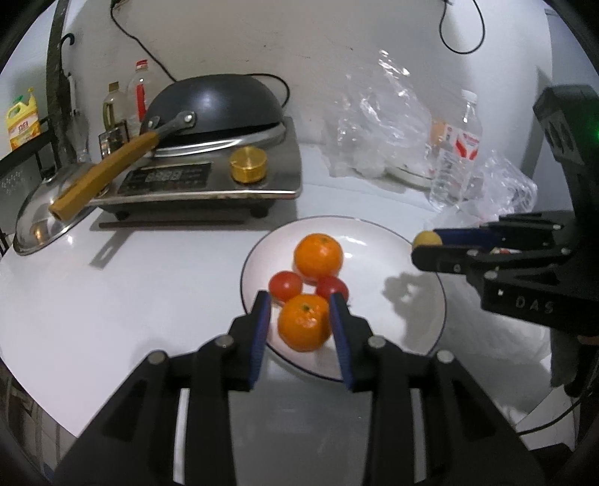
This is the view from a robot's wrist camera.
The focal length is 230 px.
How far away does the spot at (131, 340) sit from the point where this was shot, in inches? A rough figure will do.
I'd say 6 inches.
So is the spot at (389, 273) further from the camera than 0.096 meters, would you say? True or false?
True.
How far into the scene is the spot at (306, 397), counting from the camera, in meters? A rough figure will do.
Estimated at 0.13 meters.
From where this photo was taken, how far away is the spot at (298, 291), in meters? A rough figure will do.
Approximately 0.18 meters.
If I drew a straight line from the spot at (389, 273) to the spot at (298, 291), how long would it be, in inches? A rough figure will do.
I get 4 inches.
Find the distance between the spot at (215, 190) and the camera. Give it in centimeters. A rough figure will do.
That's 22 centimeters.
